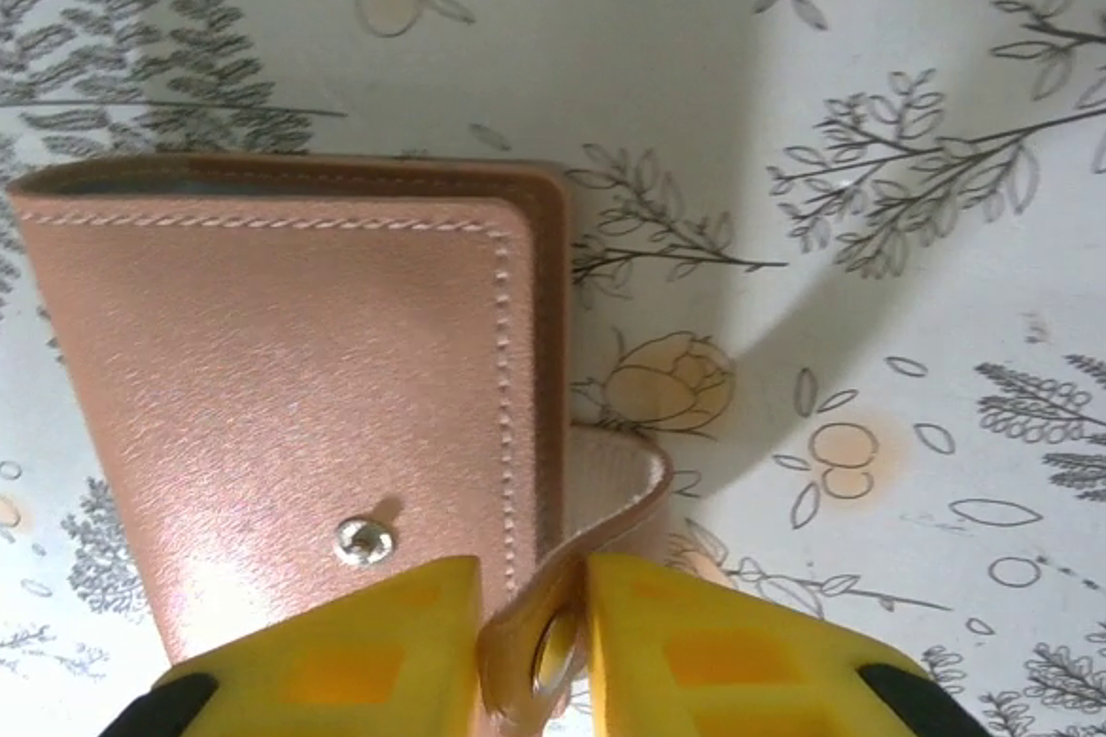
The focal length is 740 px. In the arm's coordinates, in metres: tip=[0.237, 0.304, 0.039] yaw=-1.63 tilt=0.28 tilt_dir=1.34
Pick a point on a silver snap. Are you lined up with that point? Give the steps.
Silver snap: at (362, 537)
Spot straight below the gripper: (534, 590)
Offset right in the image ≈ -0.029 m
Offset up in the image ≈ -0.004 m
Image right, in the arm's axes = (cos(yaw), sin(yaw)) = (cos(-1.63), sin(-1.63)) = (-0.059, -0.998)
Image up, in the arm's axes = (-sin(yaw), cos(yaw)) = (0.998, -0.059)
Move = offset right × image right + offset up × image up = -0.029 × (-0.059, -0.998) + (-0.004) × (0.998, -0.059) = (-0.002, 0.029) m
Goal = tip + move = (0.237, 0.304) + (-0.002, 0.029) = (0.235, 0.333) m
Distance to move = √((-0.002)² + 0.029²) = 0.029 m
Lined up (within 0.02 m)? 0.029 ≥ 0.02, so no
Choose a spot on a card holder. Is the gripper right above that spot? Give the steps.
Card holder: at (312, 342)
Spot straight below the gripper: (534, 590)
Offset right in the image ≈ -0.031 m
Offset up in the image ≈ 0.028 m
Image right, in the arm's axes = (cos(yaw), sin(yaw)) = (cos(-1.63), sin(-1.63)) = (-0.059, -0.998)
Image up, in the arm's axes = (-sin(yaw), cos(yaw)) = (0.998, -0.059)
Move = offset right × image right + offset up × image up = -0.031 × (-0.059, -0.998) + 0.028 × (0.998, -0.059) = (0.030, 0.029) m
Goal = tip + move = (0.237, 0.304) + (0.030, 0.029) = (0.267, 0.333) m
Distance to move = √(0.030² + 0.029²) = 0.042 m
Lined up (within 0.02 m)? 0.042 ≥ 0.02, so no
